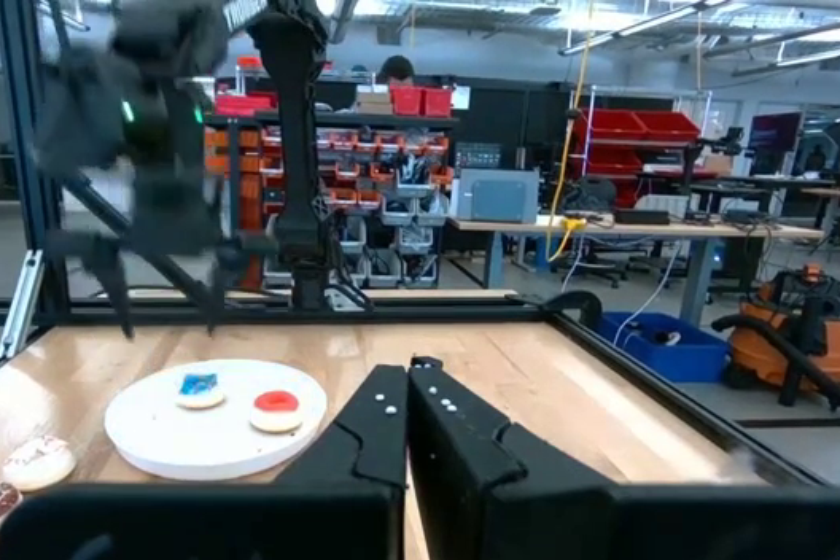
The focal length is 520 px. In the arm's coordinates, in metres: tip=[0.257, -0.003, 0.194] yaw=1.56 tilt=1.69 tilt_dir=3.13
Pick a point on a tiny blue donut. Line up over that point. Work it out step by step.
Tiny blue donut: at (199, 387)
Going straight down, the gripper lands: below the picture
Offset right in the picture ≈ -0.159 m
Offset up in the picture ≈ 0.358 m
Picture right, in the arm's axes = (cos(yaw), sin(yaw)) = (cos(1.56), sin(1.56)) = (0.011, 1.000)
Picture up, in the arm's axes = (-sin(yaw), cos(yaw)) = (-1.000, 0.011)
Move = offset right × picture right + offset up × picture up = -0.159 × (0.011, 1.000) + 0.358 × (-1.000, 0.011) = (-0.360, -0.155) m
New position = tip + move = (0.257, -0.003) + (-0.360, -0.155) = (-0.103, -0.158) m
Length of the move = √((-0.360)² + (-0.155)²) = 0.392 m
Lined up to begin with (within 0.02 m)? 0.392 ≥ 0.02, so no
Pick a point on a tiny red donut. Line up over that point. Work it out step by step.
Tiny red donut: at (276, 408)
Going straight down, the gripper lands: below the picture
Offset right in the picture ≈ -0.078 m
Offset up in the picture ≈ 0.318 m
Picture right, in the arm's axes = (cos(yaw), sin(yaw)) = (cos(1.56), sin(1.56)) = (0.011, 1.000)
Picture up, in the arm's axes = (-sin(yaw), cos(yaw)) = (-1.000, 0.011)
Move = offset right × picture right + offset up × picture up = -0.078 × (0.011, 1.000) + 0.318 × (-1.000, 0.011) = (-0.319, -0.075) m
New position = tip + move = (0.257, -0.003) + (-0.319, -0.075) = (-0.062, -0.078) m
Length of the move = √((-0.319)² + (-0.075)²) = 0.328 m
Lined up to begin with (within 0.02 m)? 0.328 ≥ 0.02, so no
